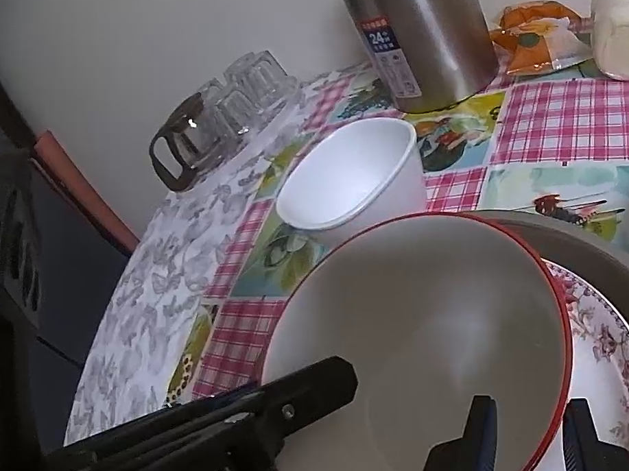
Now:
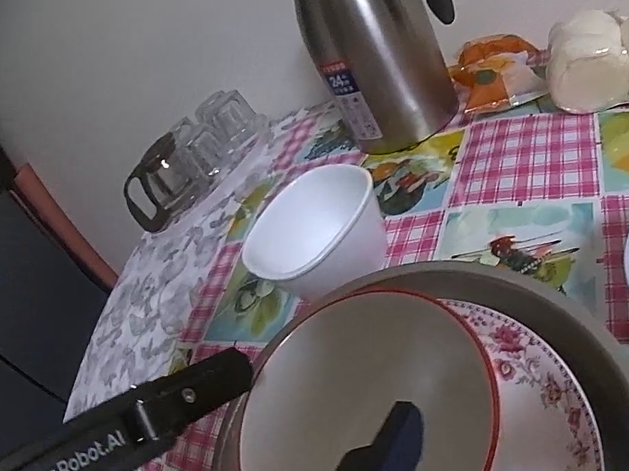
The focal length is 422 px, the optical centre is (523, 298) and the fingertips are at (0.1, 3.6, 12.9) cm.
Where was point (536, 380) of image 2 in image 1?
[588, 332]
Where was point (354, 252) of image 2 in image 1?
[392, 205]
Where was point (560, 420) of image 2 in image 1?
[612, 373]
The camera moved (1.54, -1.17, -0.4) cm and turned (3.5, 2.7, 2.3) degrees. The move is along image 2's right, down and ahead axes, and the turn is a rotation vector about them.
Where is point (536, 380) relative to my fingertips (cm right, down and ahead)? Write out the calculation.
Same point in image 1: (588, 332)
Lens distortion: small
Corrected for the turn = (588, 332) rotated by (-3.5, -2.7, -2.3) degrees = (570, 356)
Shift in x = 570 - 536 = 34 px
Pixels from centre = 570 - 523 = 47 px
Depth = (focal length * move right - pixels from centre * move ahead) / shift = (422 * 1.54 - 47 * (-0.4)) / 34 = (649.88 - (-18.8)) / 34 = 668.68 / 34 = 19.7 cm
Right of the camera = (x - centre x) * depth / focal length = (536 - 523) * 19.7 / 422 = 0.6 cm
Down from the camera = (y - centre y) * depth / focal length = (380 - 298) * 19.7 / 422 = 3.8 cm
From the fingertips = (right, down, depth) - fingertips = (0.6, 3.8, 19.7) - (0.1, 3.6, 12.9) = (0.5, 0.2, 6.8) cm
Between the fingers? no
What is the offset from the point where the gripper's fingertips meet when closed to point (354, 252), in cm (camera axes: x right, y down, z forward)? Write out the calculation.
Same point in image 1: (392, 205)
Lens distortion: too large to triangulate
Estimated depth: about 27.3 cm
Right of the camera: about -11.7 cm
Down from the camera: about -3.2 cm
From the fingertips = (right, down, depth) - fingertips = (-11.7, -3.2, 27.3) - (0.1, 3.6, 12.9) = (-11.8, -6.8, 14.4) cm
Between the fingers? no
